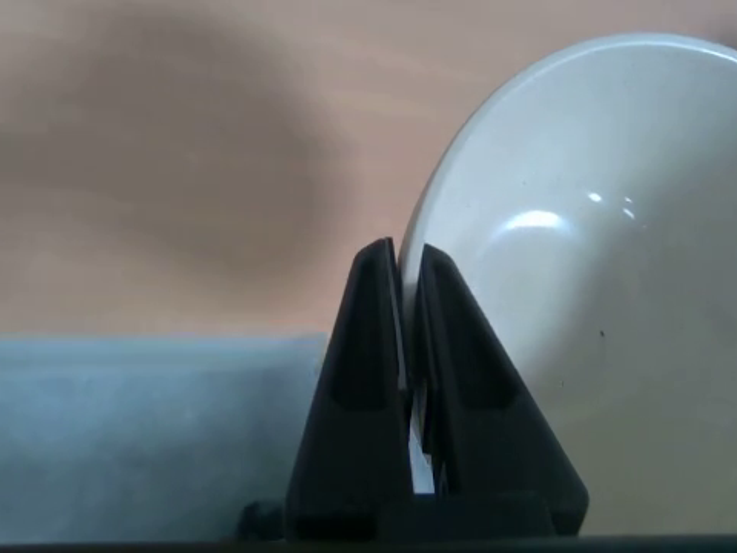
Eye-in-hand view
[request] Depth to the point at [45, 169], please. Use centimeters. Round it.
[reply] About 24 centimeters from the camera.
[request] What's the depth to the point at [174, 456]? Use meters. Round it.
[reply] It's 0.92 meters away.
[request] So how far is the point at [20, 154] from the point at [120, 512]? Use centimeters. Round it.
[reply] 84 centimeters or so.
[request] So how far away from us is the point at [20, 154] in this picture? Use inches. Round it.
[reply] It's 9 inches away.
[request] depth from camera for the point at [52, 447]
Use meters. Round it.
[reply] Roughly 0.85 meters from the viewpoint.
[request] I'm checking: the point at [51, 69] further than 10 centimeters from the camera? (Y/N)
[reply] Y
